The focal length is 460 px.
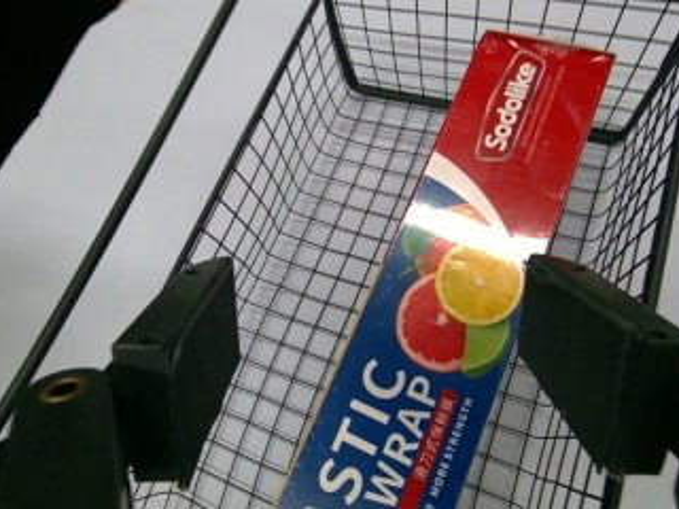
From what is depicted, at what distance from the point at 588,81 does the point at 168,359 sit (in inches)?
7.15

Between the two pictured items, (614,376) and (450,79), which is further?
(450,79)

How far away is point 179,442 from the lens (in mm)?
66

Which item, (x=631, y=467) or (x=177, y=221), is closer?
(x=631, y=467)

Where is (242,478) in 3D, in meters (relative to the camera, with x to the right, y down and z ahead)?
(-0.043, 0.101, 0.206)

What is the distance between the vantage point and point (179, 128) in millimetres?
289

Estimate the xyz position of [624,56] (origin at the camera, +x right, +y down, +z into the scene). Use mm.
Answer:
(148, -103, 238)

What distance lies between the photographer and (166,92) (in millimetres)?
302

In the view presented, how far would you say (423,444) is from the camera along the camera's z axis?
14.5 cm

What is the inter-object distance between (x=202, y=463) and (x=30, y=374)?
0.396ft

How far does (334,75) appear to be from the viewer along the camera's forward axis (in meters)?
0.277

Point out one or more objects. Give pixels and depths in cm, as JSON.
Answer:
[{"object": "basket", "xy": [317, 191], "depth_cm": 25.1}, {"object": "box", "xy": [469, 276], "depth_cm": 15.9}]

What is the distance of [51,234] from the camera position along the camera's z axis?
281mm

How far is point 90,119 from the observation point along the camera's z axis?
308mm

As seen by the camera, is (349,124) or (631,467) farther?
(349,124)

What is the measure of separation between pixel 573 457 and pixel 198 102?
278 mm

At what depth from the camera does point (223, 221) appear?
0.844ft

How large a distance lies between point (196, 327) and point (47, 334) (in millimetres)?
68
